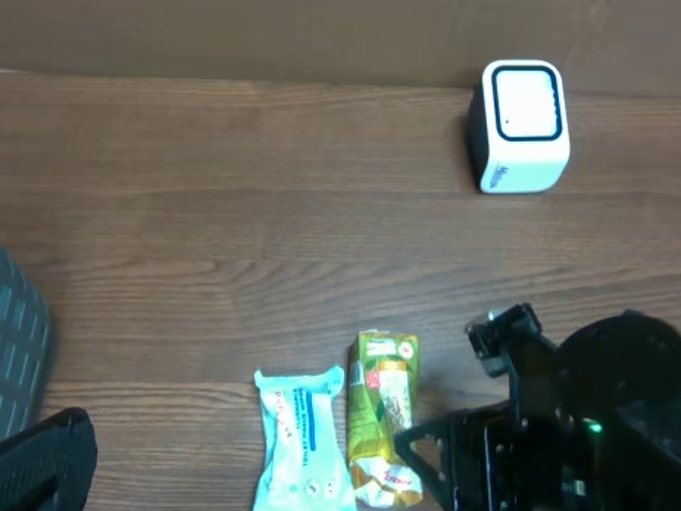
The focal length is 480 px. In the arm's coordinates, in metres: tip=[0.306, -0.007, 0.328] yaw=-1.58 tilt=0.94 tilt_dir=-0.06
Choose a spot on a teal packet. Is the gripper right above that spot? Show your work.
Teal packet: pixel (303, 499)
Spot straight below the gripper: (303, 494)
Error right in the picture ≈ 0.000 m
Error up in the picture ≈ -0.004 m
Picture right, in the arm's axes = (cos(yaw), sin(yaw)) = (cos(-1.58), sin(-1.58)) = (-0.009, -1.000)
Picture up, in the arm's axes = (-sin(yaw), cos(yaw)) = (1.000, -0.009)
Move = error right * picture right + error up * picture up = 0.000 * (-0.009, -1.000) + (-0.004) * (1.000, -0.009) = (-0.004, 0.000) m
Target = tip + move = (0.306, -0.007) + (-0.004, 0.000) = (0.302, -0.007) m
Length of the move = sqrt((-0.004)^2 + 0.000^2) = 0.004 m
Lined up (within 0.02 m)? 0.004 < 0.02, so yes
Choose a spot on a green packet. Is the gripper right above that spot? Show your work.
Green packet: pixel (386, 352)
Spot straight below the gripper: (303, 494)
Error right in the picture ≈ 0.063 m
Error up in the picture ≈ 0.108 m
Picture right, in the arm's axes = (cos(yaw), sin(yaw)) = (cos(-1.58), sin(-1.58)) = (-0.009, -1.000)
Picture up, in the arm's axes = (-sin(yaw), cos(yaw)) = (1.000, -0.009)
Move = error right * picture right + error up * picture up = 0.063 * (-0.009, -1.000) + 0.108 * (1.000, -0.009) = (0.107, -0.064) m
Target = tip + move = (0.306, -0.007) + (0.107, -0.064) = (0.413, -0.071) m
Length of the move = sqrt(0.107^2 + (-0.064)^2) = 0.125 m
Lined up (within 0.02 m)? 0.125 >= 0.02, so no
